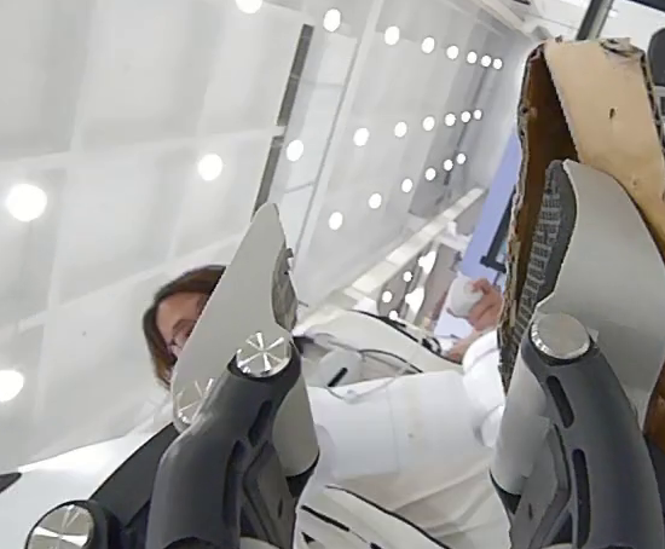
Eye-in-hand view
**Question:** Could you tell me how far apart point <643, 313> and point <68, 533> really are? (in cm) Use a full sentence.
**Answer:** distance from point <643, 313> to point <68, 533> is roughly 9.2 cm

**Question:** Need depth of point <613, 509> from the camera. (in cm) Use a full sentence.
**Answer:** The distance from the camera to point <613, 509> is 6.6 cm.

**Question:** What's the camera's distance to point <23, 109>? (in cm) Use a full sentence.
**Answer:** In this image, the depth of point <23, 109> is roughly 337.7 cm.

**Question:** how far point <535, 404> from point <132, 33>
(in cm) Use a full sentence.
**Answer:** The 3D distance between point <535, 404> and point <132, 33> comes to 406.8 cm.

